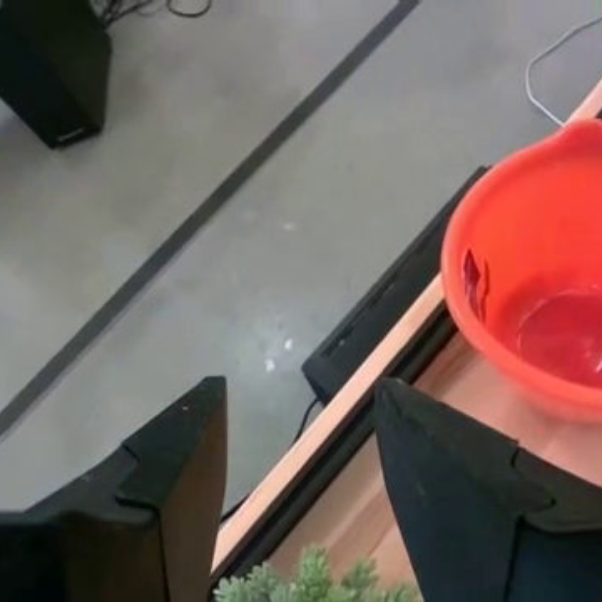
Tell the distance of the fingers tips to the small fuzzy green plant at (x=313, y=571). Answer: 22.3 cm
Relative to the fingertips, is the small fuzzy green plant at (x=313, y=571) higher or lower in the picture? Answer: lower
